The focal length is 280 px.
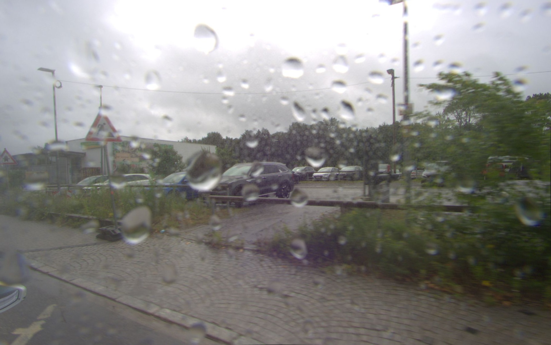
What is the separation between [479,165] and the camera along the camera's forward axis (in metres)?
3.81

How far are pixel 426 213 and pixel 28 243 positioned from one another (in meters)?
8.56

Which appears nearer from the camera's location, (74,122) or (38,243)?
(74,122)

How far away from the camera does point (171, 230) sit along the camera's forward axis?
7206mm

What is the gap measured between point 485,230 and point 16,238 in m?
10.0

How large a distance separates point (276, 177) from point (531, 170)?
9180mm

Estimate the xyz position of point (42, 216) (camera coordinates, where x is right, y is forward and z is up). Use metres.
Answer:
(-8.16, 9.87, -1.31)

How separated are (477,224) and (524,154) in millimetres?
1038

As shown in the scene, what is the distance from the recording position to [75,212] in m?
9.52

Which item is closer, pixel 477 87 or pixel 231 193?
pixel 477 87

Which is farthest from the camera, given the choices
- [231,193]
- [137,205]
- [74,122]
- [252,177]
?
[252,177]

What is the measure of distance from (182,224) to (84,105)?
3.58 meters

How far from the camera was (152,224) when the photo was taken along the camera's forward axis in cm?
773

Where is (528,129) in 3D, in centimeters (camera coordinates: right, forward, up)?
(337, 376, 62)

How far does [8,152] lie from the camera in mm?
14203

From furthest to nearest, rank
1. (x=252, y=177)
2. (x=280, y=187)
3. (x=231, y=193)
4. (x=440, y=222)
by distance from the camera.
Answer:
(x=280, y=187) > (x=252, y=177) > (x=231, y=193) > (x=440, y=222)

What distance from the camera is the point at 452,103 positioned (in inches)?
146

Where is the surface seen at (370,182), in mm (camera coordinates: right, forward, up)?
(2557, 7598, -129)

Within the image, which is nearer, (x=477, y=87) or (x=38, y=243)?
(x=477, y=87)

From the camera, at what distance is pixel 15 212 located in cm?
1100

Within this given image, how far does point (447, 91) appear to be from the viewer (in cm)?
364

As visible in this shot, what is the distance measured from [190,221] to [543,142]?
24.7 feet

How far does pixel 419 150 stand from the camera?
4.11 m
